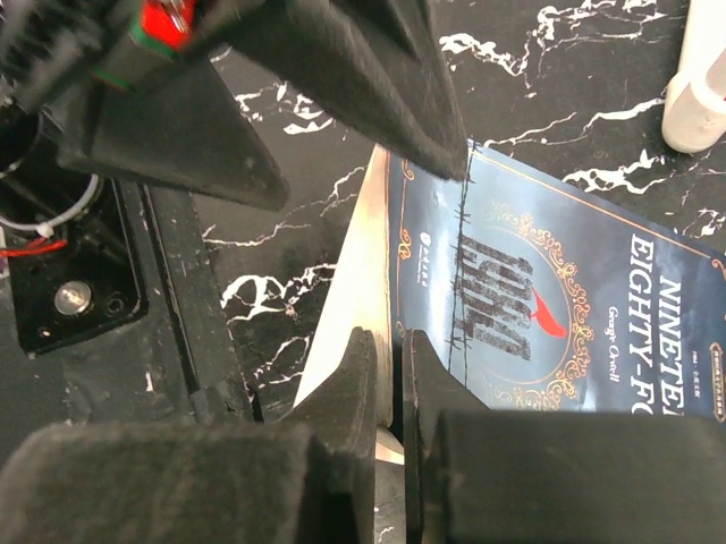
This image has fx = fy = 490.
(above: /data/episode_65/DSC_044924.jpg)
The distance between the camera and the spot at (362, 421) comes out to 3.2 inches.
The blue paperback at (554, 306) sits 7.9 inches from the camera.
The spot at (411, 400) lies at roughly 3.5 inches from the camera.
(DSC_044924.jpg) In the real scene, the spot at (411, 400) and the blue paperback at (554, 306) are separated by 5.3 inches, point to point.
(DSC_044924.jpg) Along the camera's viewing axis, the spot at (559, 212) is 8.7 inches out.
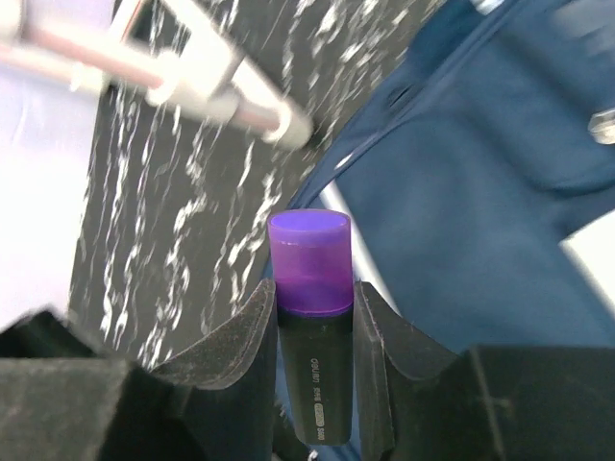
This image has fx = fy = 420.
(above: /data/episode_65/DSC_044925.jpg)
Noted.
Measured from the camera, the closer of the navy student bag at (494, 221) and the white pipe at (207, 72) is the navy student bag.
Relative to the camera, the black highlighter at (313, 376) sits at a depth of 5.5 inches.
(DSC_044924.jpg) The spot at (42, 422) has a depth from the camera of 10.8 inches.
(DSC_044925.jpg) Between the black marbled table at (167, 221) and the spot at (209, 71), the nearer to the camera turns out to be the spot at (209, 71).
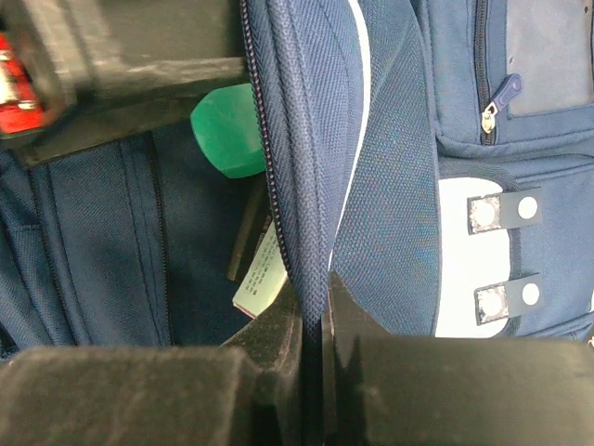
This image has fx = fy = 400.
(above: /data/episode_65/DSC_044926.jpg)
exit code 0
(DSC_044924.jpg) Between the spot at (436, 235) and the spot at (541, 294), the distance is 2.1 inches.
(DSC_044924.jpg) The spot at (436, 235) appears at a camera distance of 7.4 inches.
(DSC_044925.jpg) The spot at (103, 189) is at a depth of 25.6 inches.
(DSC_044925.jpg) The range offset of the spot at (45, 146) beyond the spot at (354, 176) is 14.9 inches.
